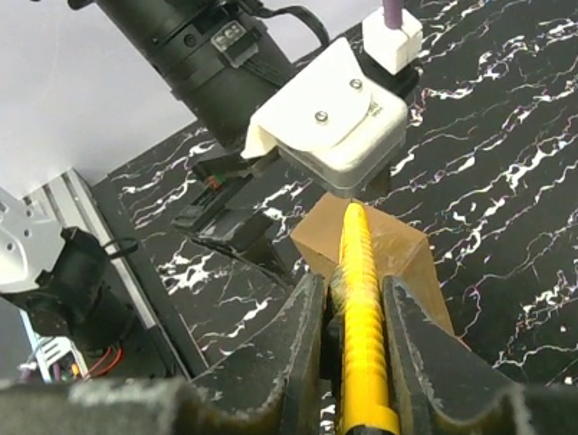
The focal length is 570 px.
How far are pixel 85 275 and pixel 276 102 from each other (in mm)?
403

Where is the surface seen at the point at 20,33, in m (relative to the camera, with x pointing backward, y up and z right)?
(-0.732, 0.226, -0.328)

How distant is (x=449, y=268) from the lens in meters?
0.563

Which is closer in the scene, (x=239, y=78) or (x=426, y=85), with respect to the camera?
(x=239, y=78)

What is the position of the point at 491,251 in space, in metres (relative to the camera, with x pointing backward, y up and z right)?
(-0.559, -0.035, 0.207)

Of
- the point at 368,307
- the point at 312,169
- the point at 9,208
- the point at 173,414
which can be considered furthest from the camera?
the point at 9,208

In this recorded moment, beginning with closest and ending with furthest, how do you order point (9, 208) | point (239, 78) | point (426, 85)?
point (239, 78) < point (9, 208) < point (426, 85)

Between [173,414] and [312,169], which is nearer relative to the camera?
[173,414]

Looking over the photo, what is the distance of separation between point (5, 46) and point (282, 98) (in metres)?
0.640

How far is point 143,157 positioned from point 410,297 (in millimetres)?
754

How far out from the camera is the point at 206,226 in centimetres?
29.7

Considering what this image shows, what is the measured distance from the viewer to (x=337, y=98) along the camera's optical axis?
21.2 centimetres

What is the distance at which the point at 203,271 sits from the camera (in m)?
0.665

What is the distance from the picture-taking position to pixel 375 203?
25.35 inches

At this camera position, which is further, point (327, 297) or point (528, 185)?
point (528, 185)

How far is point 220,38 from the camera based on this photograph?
0.870 feet

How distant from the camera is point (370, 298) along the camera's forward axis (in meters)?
0.125

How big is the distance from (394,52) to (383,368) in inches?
5.39

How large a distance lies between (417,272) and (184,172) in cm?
47.1

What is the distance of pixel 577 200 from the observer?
0.561m

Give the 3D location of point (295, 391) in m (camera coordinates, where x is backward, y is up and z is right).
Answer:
(-0.075, -0.023, 0.001)

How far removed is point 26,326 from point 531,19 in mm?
767

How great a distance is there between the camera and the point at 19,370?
65.8 centimetres
